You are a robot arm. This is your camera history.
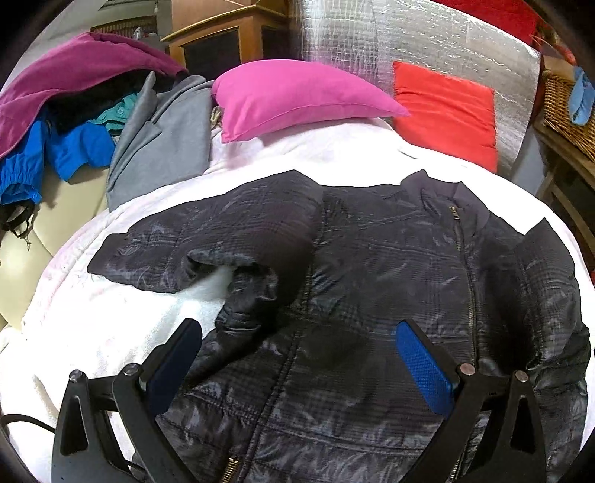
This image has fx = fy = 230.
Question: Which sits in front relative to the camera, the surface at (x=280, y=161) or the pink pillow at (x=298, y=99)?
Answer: pink pillow at (x=298, y=99)

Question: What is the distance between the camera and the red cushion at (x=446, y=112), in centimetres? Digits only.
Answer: 50.2

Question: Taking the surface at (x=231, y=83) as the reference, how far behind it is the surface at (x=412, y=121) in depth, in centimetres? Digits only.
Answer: 18.6

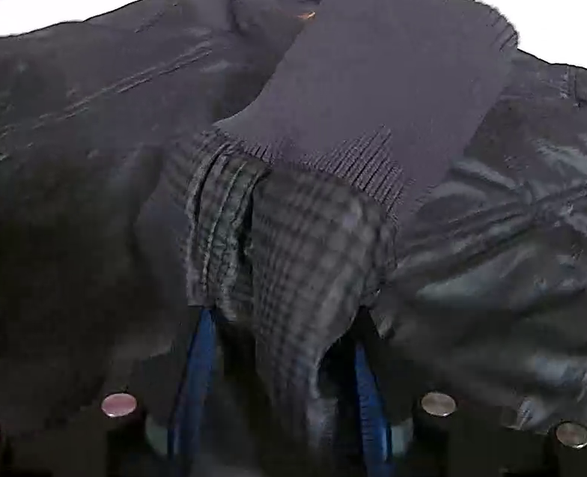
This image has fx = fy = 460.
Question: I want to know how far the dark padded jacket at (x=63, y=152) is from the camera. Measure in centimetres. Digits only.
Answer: 19.6

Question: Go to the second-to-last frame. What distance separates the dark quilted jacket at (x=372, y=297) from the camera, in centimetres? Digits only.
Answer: 20.6

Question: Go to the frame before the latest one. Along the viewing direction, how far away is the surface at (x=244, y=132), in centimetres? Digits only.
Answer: 34.2

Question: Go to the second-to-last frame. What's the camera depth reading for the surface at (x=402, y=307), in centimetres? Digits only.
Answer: 19.6

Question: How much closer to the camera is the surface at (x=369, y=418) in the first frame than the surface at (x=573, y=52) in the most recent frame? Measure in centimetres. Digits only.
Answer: 25.1

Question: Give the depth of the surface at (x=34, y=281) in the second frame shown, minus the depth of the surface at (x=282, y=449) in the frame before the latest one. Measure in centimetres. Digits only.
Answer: 4.6

